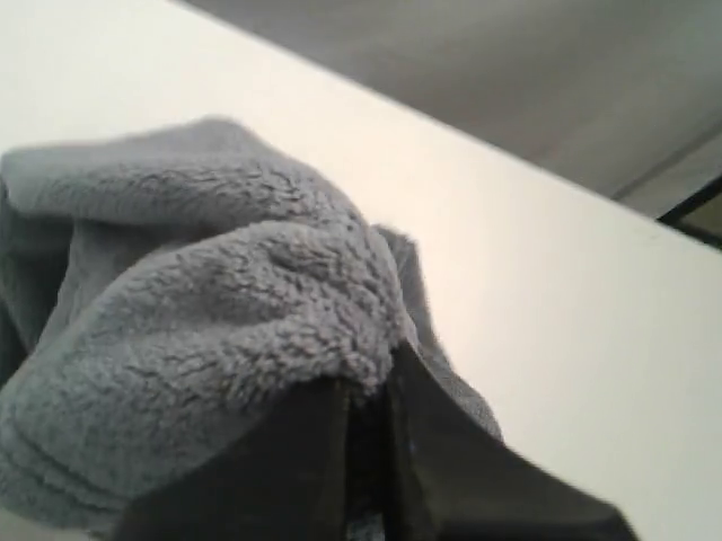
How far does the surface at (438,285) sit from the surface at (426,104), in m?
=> ~0.707 m
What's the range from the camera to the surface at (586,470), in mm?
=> ~345 mm
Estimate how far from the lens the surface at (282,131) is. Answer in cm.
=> ~39.0 cm
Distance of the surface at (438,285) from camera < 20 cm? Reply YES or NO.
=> NO
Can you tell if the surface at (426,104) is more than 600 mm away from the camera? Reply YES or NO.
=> YES
